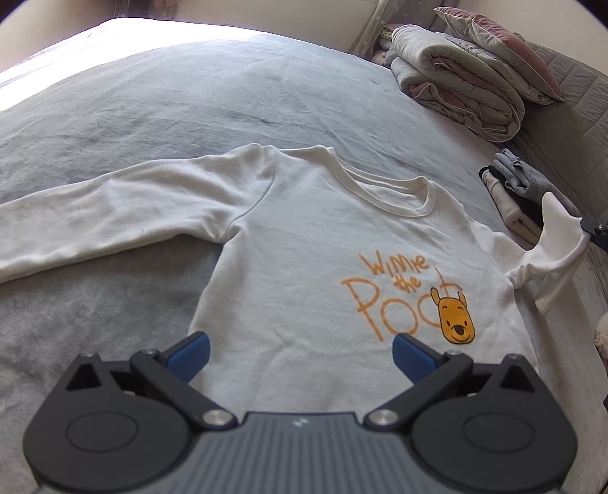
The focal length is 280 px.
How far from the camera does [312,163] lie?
0.314m

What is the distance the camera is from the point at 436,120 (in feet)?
2.306

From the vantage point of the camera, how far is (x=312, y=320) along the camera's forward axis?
0.643ft

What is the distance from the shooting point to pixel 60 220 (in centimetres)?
17.5

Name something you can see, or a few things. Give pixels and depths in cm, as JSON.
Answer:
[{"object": "white long-sleeved shirt", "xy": [304, 243], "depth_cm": 23.5}]

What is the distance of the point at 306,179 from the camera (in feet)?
0.954

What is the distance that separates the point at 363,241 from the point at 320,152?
0.130m

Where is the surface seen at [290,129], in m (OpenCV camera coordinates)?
(-0.013, -0.193, 0.363)

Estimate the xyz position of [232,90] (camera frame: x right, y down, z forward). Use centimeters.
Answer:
(-11.6, -30.7, 41.2)

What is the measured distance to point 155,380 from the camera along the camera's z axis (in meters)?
0.074

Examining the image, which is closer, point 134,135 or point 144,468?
point 144,468

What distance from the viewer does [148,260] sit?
7.30 inches

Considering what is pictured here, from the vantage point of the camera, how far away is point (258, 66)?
54.2 cm

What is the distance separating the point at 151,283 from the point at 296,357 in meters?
0.110

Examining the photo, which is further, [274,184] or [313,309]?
[274,184]

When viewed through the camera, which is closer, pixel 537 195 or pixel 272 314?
pixel 272 314

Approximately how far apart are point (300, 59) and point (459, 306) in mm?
821

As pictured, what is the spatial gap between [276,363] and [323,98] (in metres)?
0.523
